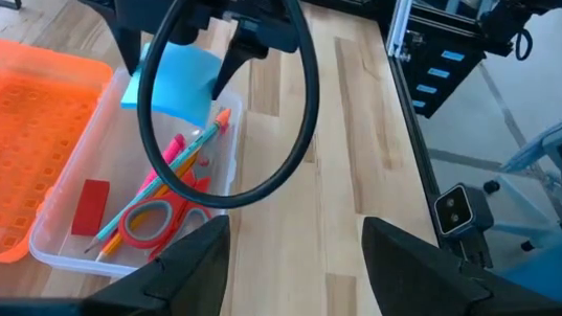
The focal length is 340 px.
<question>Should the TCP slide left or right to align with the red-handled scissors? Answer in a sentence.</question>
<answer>Measured against the claw, the red-handled scissors lie left.</answer>
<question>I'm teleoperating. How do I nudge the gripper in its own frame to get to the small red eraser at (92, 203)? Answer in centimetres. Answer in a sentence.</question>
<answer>The hand-frame displacement from the fingertips to the small red eraser at (92, 203) is 16.4 cm left, 6.5 cm down and 16.4 cm forward.</answer>
